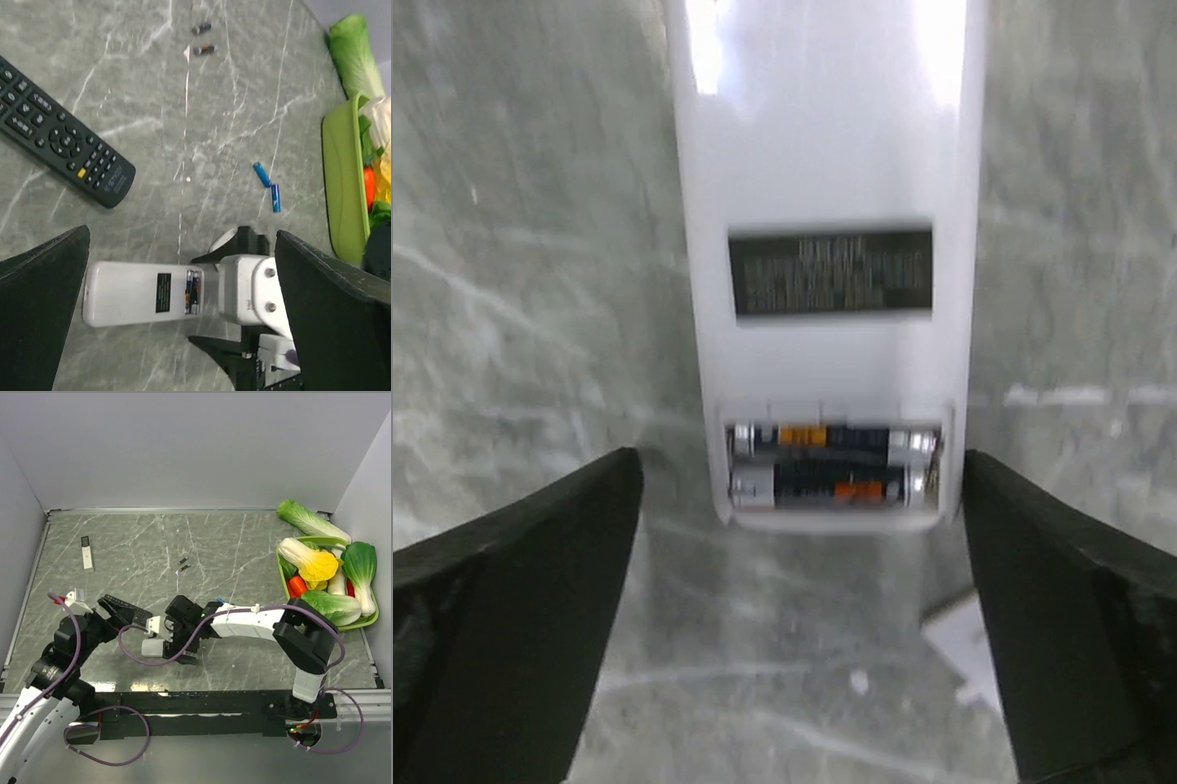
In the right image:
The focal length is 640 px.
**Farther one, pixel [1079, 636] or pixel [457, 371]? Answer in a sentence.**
Between pixel [457, 371] and pixel [1079, 636], the one that lies farther from the camera is pixel [457, 371].

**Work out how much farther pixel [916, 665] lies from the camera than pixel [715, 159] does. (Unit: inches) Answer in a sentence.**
Pixel [916, 665] sits deeper in the scene than pixel [715, 159], by 2.4 inches.

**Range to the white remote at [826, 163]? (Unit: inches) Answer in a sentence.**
The z-distance from the camera to the white remote at [826, 163] is 4.4 inches.

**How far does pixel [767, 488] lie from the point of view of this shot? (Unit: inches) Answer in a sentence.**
Along the camera's viewing axis, pixel [767, 488] is 5.5 inches out.

